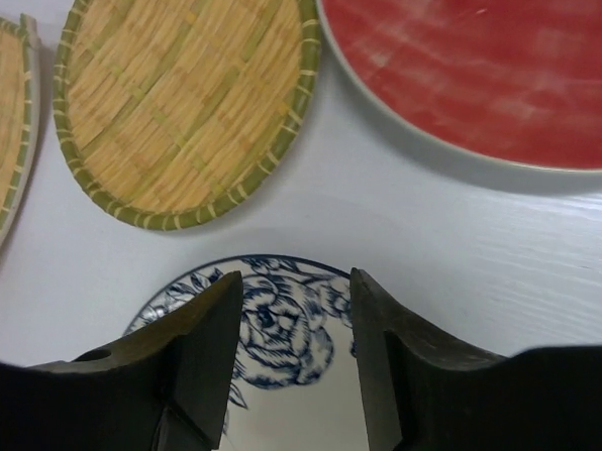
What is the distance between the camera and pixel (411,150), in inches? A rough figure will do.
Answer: 7in, roughly.
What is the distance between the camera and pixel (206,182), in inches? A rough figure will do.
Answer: 8in, roughly.
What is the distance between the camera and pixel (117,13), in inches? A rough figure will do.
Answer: 10in, roughly.
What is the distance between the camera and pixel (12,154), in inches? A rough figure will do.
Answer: 11in, roughly.
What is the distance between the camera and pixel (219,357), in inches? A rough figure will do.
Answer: 4in, roughly.
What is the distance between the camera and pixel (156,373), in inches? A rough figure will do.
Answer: 3in, roughly.
